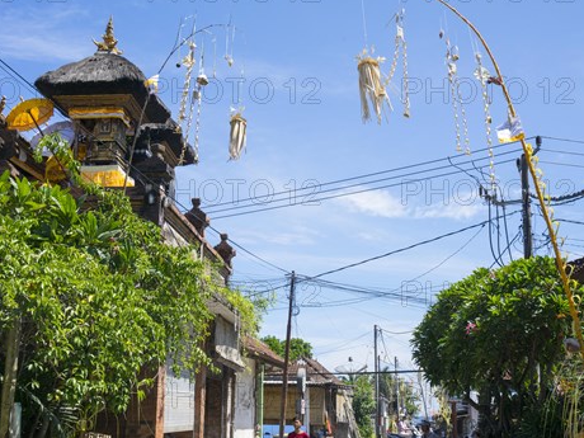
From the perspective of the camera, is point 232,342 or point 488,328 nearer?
point 488,328

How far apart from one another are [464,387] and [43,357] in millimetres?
12137

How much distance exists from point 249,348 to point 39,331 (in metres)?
14.6

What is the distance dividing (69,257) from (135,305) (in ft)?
3.71

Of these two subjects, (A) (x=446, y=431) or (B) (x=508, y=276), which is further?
(A) (x=446, y=431)

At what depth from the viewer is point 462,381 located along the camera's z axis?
17.0 m

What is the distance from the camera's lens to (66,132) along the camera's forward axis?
15182 millimetres

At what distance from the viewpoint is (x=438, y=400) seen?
28400 millimetres

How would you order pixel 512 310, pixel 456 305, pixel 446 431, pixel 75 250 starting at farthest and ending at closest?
pixel 446 431
pixel 456 305
pixel 512 310
pixel 75 250

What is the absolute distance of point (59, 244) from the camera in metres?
7.68

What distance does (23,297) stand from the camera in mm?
6741

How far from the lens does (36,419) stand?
8.98 metres

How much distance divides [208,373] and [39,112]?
7149mm

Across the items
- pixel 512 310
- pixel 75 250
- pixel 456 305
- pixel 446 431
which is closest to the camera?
pixel 75 250

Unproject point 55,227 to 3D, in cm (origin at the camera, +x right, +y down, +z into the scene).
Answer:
(-260, 10, 814)

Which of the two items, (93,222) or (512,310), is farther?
(512,310)

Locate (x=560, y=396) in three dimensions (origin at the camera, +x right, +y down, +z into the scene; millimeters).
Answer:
(5249, 3478, 14759)

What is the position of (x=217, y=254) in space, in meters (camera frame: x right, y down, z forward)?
(-1.88, 0.90, 18.92)

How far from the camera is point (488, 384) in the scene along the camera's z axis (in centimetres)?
1726

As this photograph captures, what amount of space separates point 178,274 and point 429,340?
11.0m

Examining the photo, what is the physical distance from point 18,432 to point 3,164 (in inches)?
181

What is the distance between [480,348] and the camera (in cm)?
1506

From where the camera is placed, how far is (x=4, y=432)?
773cm
